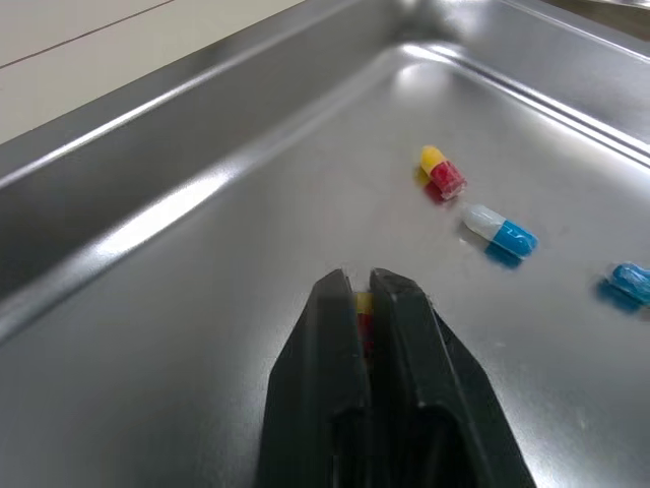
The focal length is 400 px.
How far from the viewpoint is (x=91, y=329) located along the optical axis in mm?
95

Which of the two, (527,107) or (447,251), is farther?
(527,107)

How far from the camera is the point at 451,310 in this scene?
10.5 cm

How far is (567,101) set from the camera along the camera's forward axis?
15.4 cm

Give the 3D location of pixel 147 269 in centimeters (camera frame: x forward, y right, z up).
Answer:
(10.6, -4.7, -0.7)

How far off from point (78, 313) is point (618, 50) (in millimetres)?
195

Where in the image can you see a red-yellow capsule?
(364, 306)

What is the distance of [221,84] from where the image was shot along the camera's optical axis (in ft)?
0.394

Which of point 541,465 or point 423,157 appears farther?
point 423,157

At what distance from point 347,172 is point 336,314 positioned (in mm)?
69

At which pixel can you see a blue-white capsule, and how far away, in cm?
(501, 233), 11.4 cm

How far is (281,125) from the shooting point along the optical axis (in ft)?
0.452

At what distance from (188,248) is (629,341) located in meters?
0.119

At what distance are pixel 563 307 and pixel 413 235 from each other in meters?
0.044

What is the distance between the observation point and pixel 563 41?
154 mm

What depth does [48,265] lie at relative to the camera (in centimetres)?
9.9

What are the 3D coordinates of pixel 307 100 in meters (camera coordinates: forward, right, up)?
(0.143, -0.007, 0.051)

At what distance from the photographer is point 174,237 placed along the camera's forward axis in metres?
0.112

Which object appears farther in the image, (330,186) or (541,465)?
(330,186)
